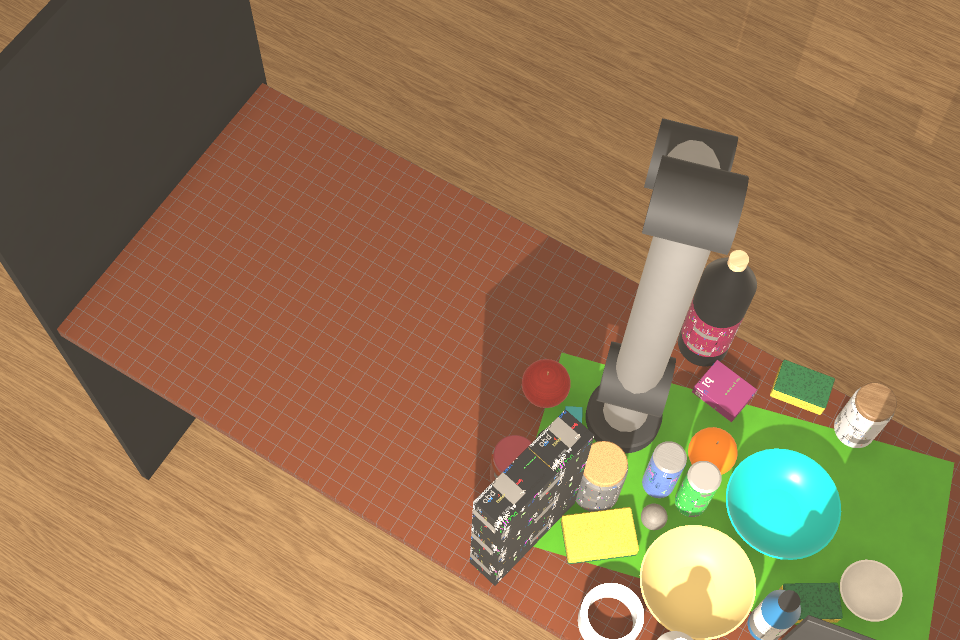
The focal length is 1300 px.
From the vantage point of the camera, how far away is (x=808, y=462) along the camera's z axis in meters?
2.119

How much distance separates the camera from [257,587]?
2852mm

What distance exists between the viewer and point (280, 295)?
2278 mm

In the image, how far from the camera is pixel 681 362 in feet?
7.349

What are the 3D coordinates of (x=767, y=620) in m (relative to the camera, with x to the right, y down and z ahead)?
(0.430, 0.450, 1.941)

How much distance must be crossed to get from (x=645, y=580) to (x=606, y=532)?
9.8 centimetres

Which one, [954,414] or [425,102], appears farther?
[425,102]

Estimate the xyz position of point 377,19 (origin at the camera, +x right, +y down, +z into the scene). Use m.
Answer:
(-0.279, -0.818, 3.530)

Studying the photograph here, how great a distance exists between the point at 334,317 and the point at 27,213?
0.543 m

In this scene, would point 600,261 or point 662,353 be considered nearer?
point 662,353

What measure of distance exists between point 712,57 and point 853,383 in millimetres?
987

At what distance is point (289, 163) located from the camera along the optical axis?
2.396 m

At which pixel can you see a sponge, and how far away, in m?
(817,600), 2.033 m

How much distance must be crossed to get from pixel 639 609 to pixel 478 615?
0.890 metres

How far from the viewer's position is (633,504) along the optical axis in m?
2.127

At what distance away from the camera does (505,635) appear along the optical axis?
2.819 m

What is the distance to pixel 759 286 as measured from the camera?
320.2 centimetres
